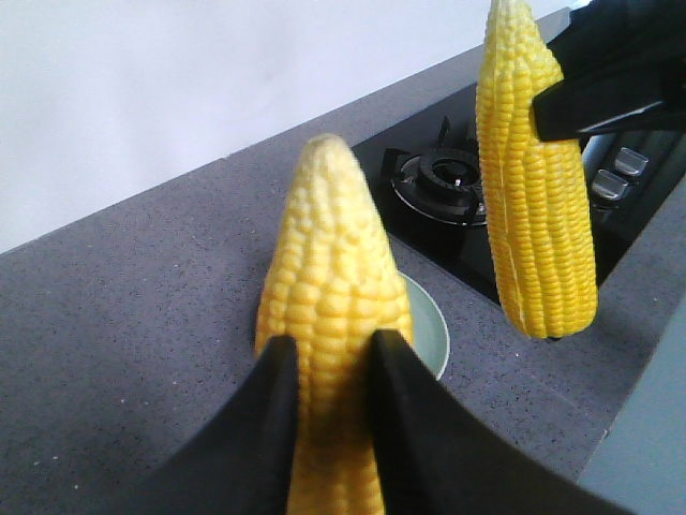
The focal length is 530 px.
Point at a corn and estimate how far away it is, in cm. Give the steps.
Position in the image: (334, 287)
Edges: (257, 324), (411, 324)
Size in pixels = 411 - 257 = 154 px
Physical size ≈ 3.5 cm
Depth = focal length × physical size / size in pixels = 530 × 3.5 / 154 = 12.0 cm
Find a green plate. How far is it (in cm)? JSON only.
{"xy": [432, 338], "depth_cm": 55.6}
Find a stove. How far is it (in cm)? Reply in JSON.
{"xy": [420, 165], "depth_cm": 75.0}
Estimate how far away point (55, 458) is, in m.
0.439
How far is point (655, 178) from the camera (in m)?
0.839
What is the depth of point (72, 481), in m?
0.428
